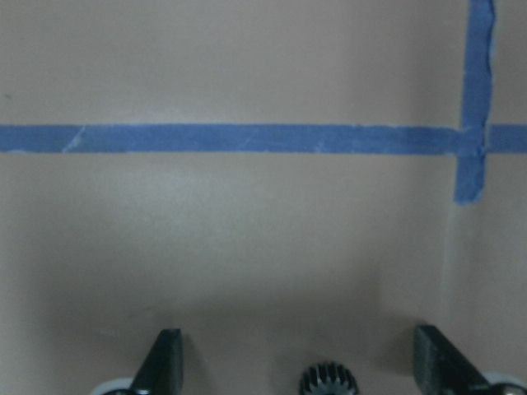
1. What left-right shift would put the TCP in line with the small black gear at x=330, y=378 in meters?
right by 0.01 m
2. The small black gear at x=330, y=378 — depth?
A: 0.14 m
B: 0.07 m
A: 0.14 m
